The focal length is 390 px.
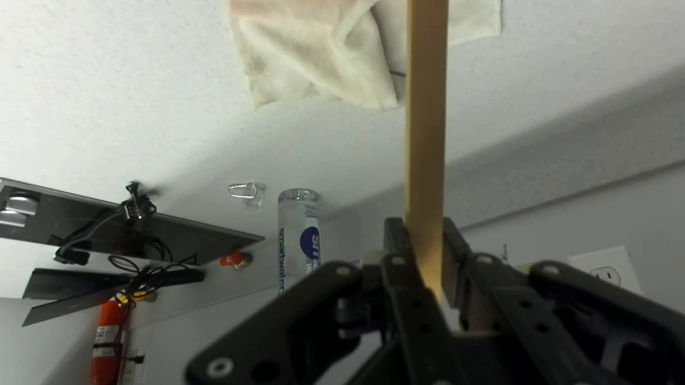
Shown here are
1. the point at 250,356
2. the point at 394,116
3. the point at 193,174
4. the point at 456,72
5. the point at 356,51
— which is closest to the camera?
the point at 250,356

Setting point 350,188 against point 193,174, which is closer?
point 193,174

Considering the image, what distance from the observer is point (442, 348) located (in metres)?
0.08

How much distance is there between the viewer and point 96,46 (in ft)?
1.32

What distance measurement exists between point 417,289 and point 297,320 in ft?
0.11

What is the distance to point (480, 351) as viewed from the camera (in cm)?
9.0

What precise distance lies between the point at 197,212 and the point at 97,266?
1.704ft

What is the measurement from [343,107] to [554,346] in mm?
463

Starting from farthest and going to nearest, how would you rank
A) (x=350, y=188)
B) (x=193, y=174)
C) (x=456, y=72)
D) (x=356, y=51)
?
(x=350, y=188) → (x=193, y=174) → (x=456, y=72) → (x=356, y=51)

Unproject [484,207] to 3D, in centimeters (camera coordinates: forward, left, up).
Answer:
(64.1, -22.9, -2.3)

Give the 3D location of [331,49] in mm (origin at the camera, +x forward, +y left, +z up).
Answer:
(397, 12, 146)

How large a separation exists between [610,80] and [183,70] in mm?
522

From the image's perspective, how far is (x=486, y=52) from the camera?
44.1cm

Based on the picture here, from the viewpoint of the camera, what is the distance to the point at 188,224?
2.826 ft

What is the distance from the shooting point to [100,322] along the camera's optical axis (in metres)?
1.46

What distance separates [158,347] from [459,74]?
131.0 cm

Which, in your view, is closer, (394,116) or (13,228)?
(394,116)

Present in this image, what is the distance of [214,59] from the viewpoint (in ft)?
1.41

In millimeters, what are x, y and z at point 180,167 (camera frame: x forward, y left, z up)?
(634, 265, 43)

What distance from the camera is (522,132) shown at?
59.4cm

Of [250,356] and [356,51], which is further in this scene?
[356,51]

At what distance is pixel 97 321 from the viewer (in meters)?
1.54

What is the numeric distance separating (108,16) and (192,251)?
0.76m
